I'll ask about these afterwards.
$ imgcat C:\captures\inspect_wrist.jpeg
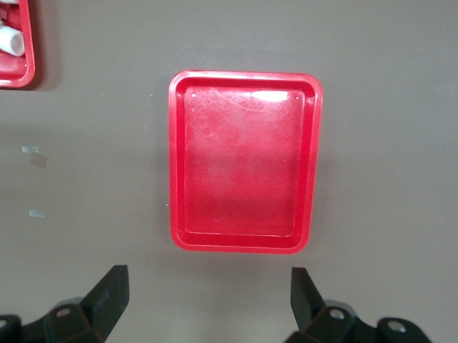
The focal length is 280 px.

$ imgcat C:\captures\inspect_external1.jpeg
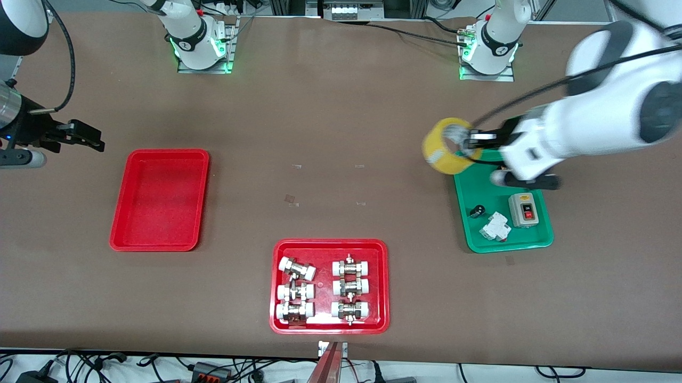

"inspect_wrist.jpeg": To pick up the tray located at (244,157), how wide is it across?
Roughly 11 inches
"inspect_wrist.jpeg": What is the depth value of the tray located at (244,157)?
Roughly 21 inches
